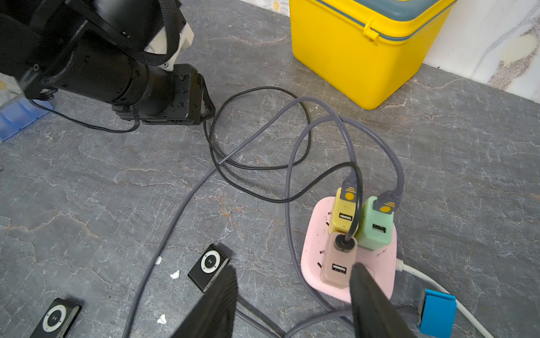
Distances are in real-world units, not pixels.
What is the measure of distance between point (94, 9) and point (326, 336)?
0.344m

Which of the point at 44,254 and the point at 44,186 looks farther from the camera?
the point at 44,186

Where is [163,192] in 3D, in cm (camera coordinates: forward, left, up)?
(33.8, 15.3, -3.0)

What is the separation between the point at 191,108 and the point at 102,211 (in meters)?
0.199

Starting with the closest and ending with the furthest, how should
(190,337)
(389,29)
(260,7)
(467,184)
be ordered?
(190,337)
(389,29)
(467,184)
(260,7)

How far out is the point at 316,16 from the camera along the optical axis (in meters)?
0.314

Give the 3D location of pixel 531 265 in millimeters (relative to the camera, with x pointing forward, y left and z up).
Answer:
(231, -297, -102)

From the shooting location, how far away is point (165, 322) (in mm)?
265

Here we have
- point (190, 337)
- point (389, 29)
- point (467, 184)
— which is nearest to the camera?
point (190, 337)

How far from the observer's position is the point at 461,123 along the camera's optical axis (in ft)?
1.057

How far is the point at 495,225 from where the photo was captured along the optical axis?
0.835 feet

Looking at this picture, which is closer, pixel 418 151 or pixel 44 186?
pixel 418 151

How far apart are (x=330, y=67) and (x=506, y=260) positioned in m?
0.331

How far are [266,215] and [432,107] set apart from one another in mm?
317

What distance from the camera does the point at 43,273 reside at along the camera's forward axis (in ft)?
1.019

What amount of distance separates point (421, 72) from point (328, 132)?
0.220 metres

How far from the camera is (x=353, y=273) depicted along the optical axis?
89 millimetres

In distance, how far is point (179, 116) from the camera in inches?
10.62

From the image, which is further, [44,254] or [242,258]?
[44,254]

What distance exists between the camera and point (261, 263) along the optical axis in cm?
27.6

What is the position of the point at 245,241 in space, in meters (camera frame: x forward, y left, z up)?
(0.290, 0.029, -0.084)

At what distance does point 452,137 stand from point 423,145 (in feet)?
0.165

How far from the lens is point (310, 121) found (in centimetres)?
36.0
